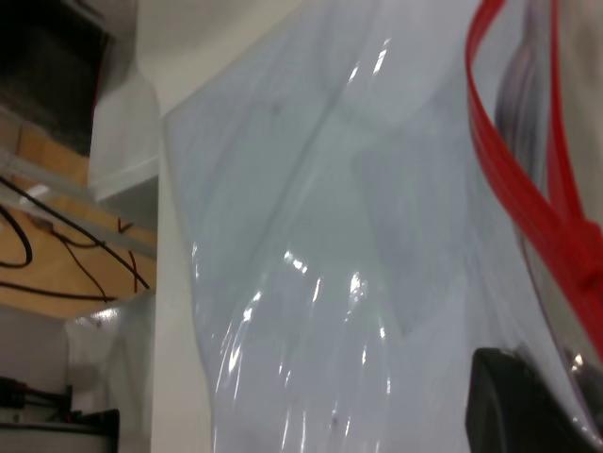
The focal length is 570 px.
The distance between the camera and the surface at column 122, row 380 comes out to 73.6 cm.
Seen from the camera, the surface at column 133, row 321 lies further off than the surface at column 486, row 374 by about 65.1 cm.
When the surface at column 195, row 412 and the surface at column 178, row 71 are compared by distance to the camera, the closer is the surface at column 195, row 412.
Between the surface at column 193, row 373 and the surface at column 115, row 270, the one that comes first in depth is the surface at column 193, row 373.
